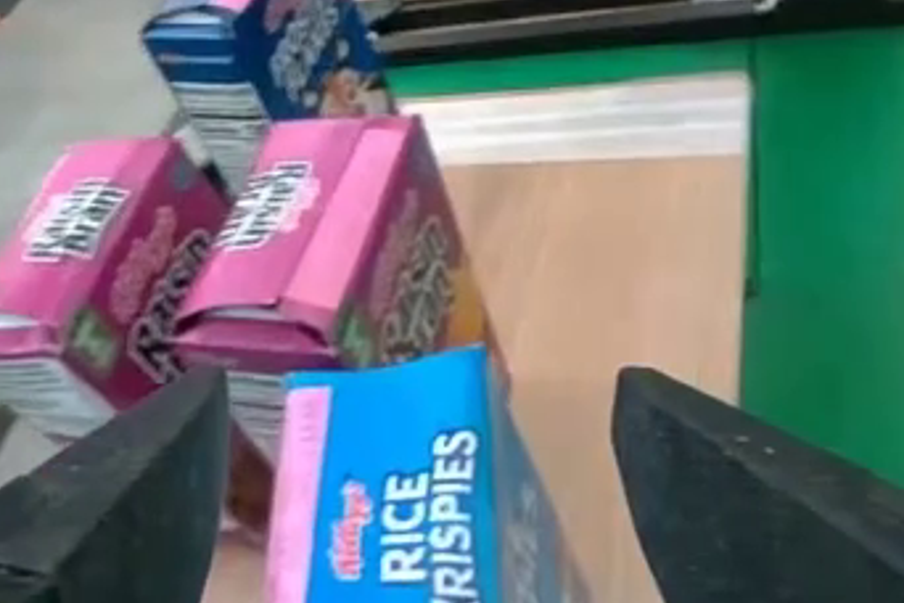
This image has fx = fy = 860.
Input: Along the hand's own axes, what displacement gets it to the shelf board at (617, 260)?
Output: You'd move 0.087 m right, 0.053 m down and 0.195 m forward.
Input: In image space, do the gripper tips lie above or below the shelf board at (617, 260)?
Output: The gripper tips appear below the shelf board at (617, 260) in the shot.
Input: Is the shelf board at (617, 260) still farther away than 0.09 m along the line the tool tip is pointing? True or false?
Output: True.
